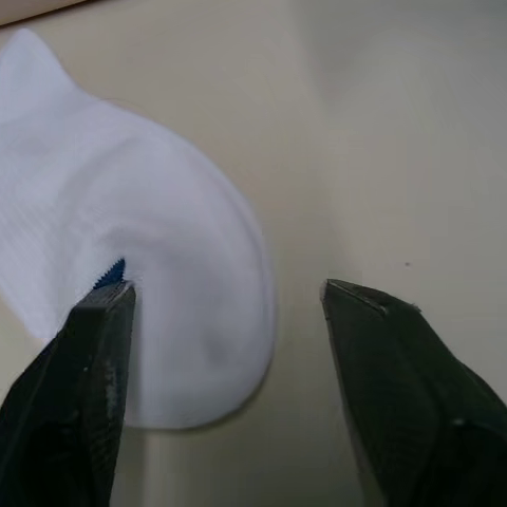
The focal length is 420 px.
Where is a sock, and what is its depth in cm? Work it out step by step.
Location: (91, 185)
Endpoints: (13, 310), (194, 148)
Span in the image = sqrt((194 - 13)^2 + (310 - 148)^2) = 243 px
Actual span: about 7.6 cm
Distance = focal length * actual span / span in the image = 420 * 7.6 / 243 = 13.1 cm
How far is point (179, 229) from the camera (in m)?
0.113
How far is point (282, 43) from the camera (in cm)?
16.7
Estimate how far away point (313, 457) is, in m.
0.085
